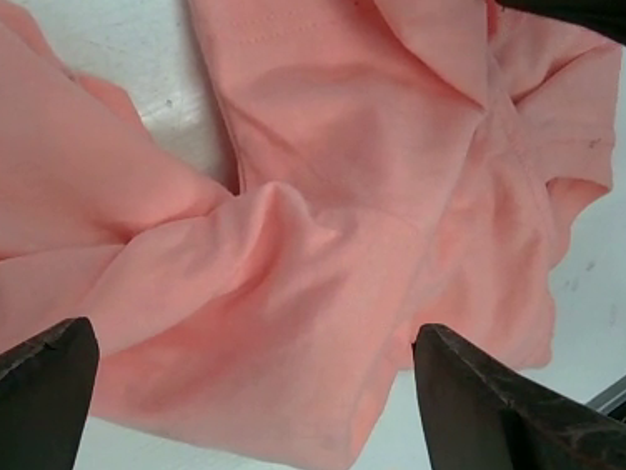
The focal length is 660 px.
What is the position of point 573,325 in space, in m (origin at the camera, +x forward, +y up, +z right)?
(0.412, -0.057, 0.161)

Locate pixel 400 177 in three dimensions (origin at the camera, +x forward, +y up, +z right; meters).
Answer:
(0.219, 0.019, 0.029)

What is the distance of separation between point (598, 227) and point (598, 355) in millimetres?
96

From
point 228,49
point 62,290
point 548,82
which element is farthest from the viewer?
point 548,82

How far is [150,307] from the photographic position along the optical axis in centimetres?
19.1

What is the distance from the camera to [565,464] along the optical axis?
2.87 inches

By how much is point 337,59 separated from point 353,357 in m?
0.113

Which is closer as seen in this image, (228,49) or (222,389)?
(222,389)

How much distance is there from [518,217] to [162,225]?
177 mm

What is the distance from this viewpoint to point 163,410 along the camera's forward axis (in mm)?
199

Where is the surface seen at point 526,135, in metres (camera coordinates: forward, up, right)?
(0.311, 0.046, 0.099)

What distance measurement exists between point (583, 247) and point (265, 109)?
24.2cm

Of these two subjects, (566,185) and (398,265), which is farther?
(566,185)

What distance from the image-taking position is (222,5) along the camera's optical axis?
0.233m

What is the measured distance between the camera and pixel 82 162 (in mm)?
194

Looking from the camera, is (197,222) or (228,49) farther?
(228,49)

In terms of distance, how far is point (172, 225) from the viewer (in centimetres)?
20.8

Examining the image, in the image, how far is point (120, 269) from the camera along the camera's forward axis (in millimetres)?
190

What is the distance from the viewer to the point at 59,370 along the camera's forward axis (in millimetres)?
124

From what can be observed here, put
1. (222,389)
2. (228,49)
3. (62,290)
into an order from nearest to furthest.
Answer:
(62,290)
(222,389)
(228,49)

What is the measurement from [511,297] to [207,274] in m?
0.182

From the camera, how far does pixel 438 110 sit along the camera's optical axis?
258 millimetres

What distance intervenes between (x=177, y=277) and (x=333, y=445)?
79mm
